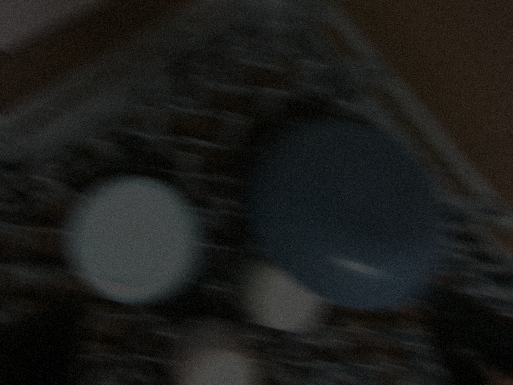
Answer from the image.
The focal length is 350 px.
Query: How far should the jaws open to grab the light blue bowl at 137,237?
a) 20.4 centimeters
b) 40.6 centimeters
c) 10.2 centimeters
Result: c
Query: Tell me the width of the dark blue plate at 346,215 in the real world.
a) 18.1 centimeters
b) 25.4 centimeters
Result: a
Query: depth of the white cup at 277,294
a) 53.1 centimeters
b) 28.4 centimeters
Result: b
